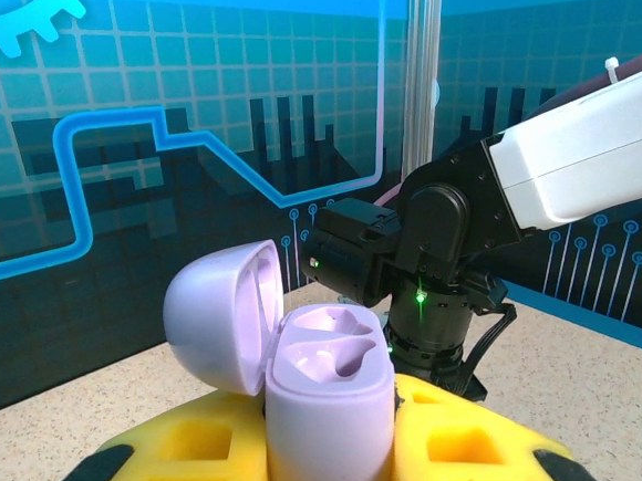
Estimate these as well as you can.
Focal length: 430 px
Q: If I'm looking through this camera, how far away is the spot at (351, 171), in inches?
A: around 28.0 inches
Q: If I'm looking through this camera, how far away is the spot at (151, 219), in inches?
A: around 20.4 inches
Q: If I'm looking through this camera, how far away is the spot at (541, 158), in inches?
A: around 8.1 inches
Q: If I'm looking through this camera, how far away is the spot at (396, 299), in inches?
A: around 11.6 inches
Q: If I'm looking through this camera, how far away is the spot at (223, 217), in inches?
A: around 22.9 inches
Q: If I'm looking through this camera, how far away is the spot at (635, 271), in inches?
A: around 22.2 inches
